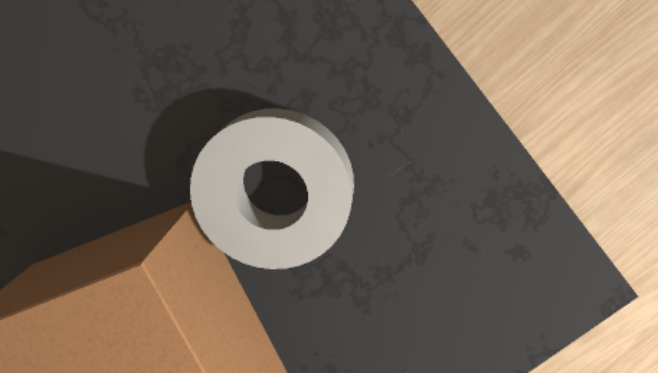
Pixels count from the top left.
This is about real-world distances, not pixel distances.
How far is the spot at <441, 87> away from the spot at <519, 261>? about 4 inches
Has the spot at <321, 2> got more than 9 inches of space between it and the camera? yes
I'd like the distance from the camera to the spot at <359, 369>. about 14 inches
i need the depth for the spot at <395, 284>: about 13 inches
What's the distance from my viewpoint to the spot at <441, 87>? about 12 inches
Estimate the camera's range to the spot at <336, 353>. about 14 inches
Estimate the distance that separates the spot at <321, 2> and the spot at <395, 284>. about 5 inches
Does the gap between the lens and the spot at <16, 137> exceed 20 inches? no
